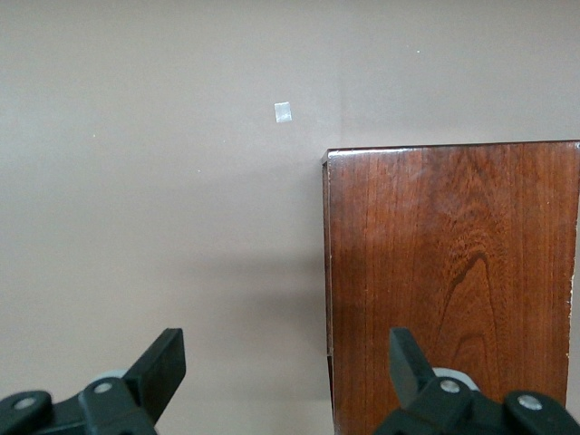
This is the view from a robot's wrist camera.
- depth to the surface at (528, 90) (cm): 54.1
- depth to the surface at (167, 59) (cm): 55.7
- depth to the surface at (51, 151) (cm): 58.5
